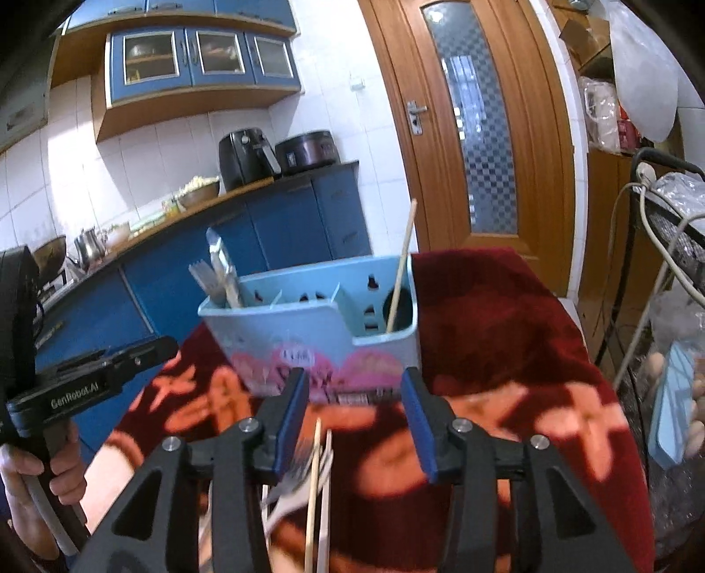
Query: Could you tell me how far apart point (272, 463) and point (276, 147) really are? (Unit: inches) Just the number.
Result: 57.8
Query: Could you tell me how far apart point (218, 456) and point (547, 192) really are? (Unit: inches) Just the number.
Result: 55.8
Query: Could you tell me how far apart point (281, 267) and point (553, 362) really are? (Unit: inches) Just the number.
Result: 36.8
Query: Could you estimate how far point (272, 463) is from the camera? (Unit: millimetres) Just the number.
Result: 66
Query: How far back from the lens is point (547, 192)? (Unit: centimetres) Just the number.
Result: 94.1
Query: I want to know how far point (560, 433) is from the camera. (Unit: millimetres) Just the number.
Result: 143
